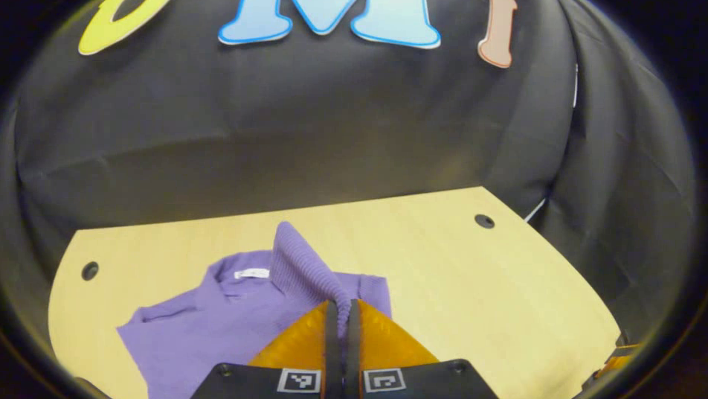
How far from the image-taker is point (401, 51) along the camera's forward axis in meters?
0.346

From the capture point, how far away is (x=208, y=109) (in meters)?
0.342

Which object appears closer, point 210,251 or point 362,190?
point 210,251

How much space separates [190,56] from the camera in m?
0.265

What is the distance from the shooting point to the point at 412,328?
25.9 cm

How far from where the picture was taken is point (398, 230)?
1.456 feet

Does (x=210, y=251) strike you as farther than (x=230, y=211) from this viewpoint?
No

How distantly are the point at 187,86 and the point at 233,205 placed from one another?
0.983 ft

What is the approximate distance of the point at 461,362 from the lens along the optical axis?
2.38 inches

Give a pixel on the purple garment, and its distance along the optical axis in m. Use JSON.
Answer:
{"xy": [216, 317], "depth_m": 0.229}

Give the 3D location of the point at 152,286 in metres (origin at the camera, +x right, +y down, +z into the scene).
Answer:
(-0.328, 0.160, 0.257)

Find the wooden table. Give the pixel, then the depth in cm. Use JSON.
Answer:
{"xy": [460, 287], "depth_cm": 32.2}

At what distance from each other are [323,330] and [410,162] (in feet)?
1.542

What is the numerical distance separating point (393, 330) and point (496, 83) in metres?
0.592

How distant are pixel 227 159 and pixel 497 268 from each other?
1.860 ft

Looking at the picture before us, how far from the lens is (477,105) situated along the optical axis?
454 millimetres

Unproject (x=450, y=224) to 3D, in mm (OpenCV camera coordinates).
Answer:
(204, 58, 471)

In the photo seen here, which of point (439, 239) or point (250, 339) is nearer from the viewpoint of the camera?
point (250, 339)

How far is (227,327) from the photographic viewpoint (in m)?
0.220
